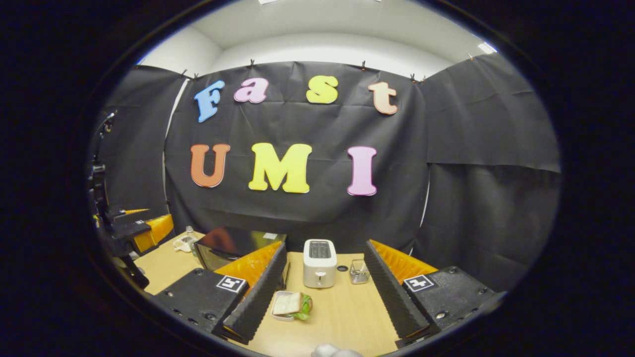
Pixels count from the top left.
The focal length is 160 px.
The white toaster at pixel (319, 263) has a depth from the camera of forty-eight centimetres.
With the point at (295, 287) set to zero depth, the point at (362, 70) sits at thirty-six centimetres.
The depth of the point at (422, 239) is seventy-seven centimetres.
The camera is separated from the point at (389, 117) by eighty-five centimetres.
